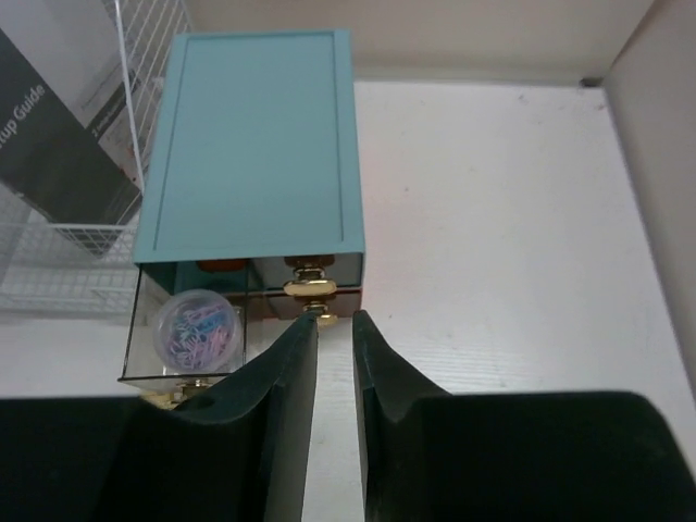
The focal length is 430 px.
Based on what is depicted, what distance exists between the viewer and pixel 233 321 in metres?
0.296

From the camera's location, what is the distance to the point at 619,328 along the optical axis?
0.426m

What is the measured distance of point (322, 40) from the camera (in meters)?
0.386

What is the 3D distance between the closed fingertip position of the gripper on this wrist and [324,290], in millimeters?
179

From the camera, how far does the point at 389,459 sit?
48mm

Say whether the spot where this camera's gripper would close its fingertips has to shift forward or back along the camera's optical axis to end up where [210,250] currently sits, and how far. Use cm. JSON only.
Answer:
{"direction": "forward", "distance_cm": 14.9}

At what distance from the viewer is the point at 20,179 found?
34.4 cm

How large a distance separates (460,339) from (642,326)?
0.185 metres

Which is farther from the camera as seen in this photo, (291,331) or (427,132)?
(427,132)

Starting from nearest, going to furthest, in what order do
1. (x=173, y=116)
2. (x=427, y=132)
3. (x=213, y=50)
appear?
1. (x=173, y=116)
2. (x=213, y=50)
3. (x=427, y=132)

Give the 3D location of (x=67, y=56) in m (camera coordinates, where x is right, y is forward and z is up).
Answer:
(-0.235, 0.354, 0.173)

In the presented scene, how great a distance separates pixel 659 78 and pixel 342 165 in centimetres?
40.4

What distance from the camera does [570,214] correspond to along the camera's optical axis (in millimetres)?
481

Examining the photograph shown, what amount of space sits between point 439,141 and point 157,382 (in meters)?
0.408

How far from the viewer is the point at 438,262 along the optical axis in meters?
0.457

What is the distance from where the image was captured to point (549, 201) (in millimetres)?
488

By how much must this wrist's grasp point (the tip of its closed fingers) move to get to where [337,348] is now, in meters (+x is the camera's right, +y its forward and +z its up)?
(-0.007, 0.269, -0.063)

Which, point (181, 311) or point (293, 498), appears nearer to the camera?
point (293, 498)

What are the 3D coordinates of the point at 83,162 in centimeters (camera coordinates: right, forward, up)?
(-25.1, 40.0, 9.5)

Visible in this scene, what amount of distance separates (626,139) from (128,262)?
0.599 metres

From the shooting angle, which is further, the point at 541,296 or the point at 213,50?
the point at 541,296

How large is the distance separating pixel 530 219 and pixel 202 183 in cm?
34.9

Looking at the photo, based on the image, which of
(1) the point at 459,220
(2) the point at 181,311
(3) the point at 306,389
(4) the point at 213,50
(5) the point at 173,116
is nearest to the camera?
(3) the point at 306,389

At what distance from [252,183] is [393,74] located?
1.151 feet

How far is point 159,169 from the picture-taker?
1.070ft

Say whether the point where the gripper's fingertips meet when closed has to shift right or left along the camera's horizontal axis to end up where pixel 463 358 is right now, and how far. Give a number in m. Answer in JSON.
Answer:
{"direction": "right", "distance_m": 0.115}

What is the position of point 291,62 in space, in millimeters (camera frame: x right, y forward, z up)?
(-51, 375, 177)
